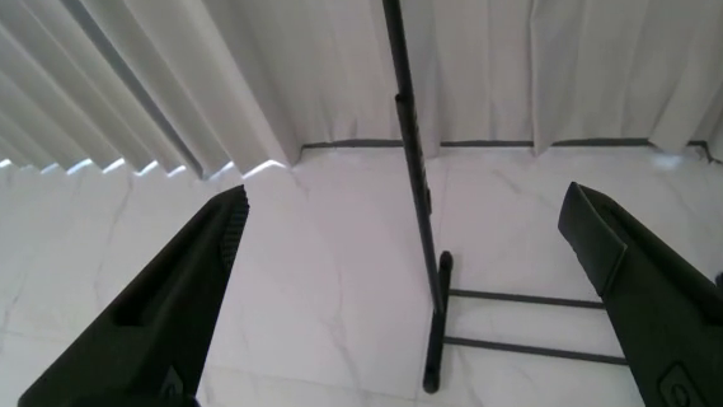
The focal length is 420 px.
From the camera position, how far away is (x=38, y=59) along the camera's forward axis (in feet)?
4.81

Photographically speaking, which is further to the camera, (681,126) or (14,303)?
(14,303)

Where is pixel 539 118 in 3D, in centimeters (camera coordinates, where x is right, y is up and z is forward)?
(58.6, 27.8, 135.5)

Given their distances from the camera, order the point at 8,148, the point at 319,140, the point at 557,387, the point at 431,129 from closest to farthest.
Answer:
the point at 557,387 < the point at 431,129 < the point at 319,140 < the point at 8,148

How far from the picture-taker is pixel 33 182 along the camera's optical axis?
197.7 centimetres

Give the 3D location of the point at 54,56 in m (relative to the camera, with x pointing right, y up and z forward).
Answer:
(-1.072, 0.513, 1.471)

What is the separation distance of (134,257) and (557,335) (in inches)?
56.61

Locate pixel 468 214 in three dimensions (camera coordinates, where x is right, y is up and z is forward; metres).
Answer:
(0.351, -0.036, 1.358)

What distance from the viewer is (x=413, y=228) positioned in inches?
53.49

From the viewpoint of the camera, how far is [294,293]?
1.30 meters

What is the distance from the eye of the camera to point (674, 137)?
1.28m

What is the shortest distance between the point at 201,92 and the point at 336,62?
463mm

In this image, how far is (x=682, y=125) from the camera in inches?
48.96

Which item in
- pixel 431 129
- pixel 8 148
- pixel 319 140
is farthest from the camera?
pixel 8 148

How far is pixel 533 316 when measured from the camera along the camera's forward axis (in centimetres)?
110.0

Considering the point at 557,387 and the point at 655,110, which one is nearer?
the point at 557,387

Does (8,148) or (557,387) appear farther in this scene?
(8,148)

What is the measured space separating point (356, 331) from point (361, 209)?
17.60 inches

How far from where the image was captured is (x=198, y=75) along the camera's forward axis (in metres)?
1.37

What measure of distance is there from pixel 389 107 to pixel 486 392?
98.3 centimetres

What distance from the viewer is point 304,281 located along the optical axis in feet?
4.35

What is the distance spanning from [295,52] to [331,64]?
0.407 feet

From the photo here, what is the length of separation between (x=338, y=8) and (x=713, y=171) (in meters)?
1.26
